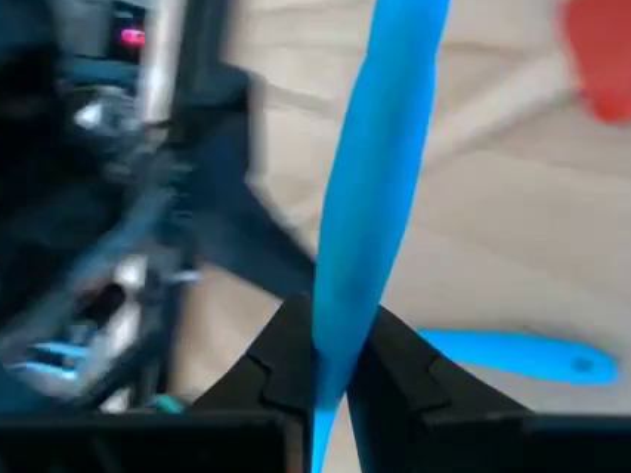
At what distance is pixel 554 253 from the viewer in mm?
220

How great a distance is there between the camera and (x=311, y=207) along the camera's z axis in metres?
0.347

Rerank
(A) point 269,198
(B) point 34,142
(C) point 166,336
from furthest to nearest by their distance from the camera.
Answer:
(C) point 166,336 → (A) point 269,198 → (B) point 34,142

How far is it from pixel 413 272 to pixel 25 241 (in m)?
0.202

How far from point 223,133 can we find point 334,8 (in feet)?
0.708

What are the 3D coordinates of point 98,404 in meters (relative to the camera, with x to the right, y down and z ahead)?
(-0.224, 0.173, 0.480)

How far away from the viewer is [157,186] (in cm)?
16.0

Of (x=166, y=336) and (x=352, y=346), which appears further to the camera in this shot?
(x=166, y=336)

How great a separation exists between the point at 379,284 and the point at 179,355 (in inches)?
18.88

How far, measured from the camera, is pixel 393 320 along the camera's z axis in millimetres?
91

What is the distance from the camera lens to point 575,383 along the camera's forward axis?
21.3 centimetres

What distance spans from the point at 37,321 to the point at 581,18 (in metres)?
0.235

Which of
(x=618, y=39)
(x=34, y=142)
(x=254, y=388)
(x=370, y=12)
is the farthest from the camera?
(x=370, y=12)

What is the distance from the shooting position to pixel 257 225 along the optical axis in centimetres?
15.8

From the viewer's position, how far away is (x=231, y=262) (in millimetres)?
176

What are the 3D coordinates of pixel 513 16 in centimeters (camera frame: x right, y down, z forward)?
(9.5, -10.6, 23.6)

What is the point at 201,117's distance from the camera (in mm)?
160

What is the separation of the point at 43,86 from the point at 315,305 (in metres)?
0.098

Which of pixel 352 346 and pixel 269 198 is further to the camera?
pixel 269 198

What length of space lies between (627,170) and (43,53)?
0.212 metres

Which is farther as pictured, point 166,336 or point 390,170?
point 166,336

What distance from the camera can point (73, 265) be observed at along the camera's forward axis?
0.467 ft

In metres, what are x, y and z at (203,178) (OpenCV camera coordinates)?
(-0.037, -0.019, 0.157)
